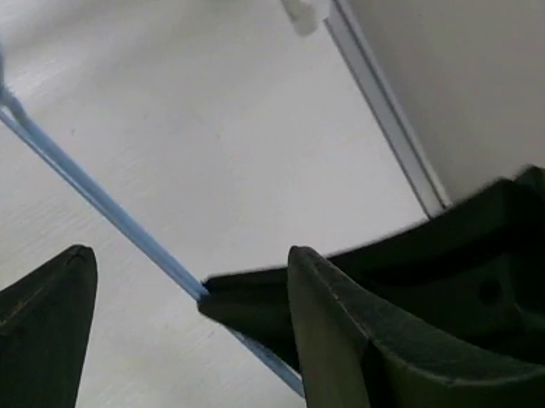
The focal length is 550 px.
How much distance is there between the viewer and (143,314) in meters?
0.413

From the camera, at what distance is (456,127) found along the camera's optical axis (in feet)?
2.098

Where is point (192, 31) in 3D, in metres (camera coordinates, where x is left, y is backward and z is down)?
(0.068, -0.464, -0.147)

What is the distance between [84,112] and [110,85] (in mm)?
32

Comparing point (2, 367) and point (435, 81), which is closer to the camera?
point (2, 367)

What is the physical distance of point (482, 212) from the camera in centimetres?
17.9

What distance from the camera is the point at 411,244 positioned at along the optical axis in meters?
0.194

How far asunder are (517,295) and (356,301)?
0.247 feet

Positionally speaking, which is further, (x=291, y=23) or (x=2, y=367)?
(x=291, y=23)

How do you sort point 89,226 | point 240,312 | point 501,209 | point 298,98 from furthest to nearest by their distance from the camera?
point 298,98 > point 89,226 > point 240,312 > point 501,209

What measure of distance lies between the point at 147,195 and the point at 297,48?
21.6 cm

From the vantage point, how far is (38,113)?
37.9cm

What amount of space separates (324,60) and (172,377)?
0.331m

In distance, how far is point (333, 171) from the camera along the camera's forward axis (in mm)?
546

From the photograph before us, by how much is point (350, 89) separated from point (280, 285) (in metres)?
0.394

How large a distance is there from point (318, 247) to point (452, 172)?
236 millimetres

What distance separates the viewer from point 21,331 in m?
0.088

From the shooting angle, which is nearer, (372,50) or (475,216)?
(475,216)

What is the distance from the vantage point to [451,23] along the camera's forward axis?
1.906ft

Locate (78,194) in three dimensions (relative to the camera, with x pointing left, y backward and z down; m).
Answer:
(0.142, -0.391, -0.007)

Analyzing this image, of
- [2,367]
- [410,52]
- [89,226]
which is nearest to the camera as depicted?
[2,367]

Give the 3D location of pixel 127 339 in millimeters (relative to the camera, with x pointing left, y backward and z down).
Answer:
(108, -403, 101)

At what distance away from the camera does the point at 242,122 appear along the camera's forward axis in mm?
486
